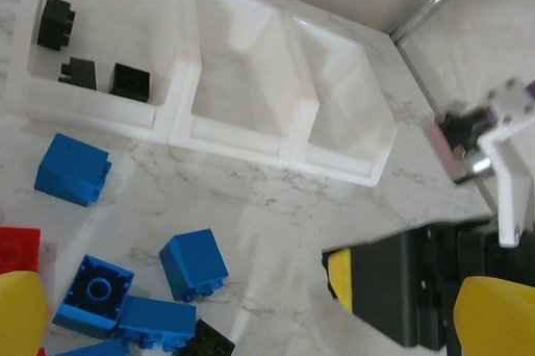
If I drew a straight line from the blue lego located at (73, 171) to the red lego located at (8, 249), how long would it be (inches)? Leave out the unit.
2.5

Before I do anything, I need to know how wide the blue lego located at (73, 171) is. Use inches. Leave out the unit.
1.6

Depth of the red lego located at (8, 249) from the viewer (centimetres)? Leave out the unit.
23.9

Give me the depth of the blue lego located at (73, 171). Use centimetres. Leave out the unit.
27.6

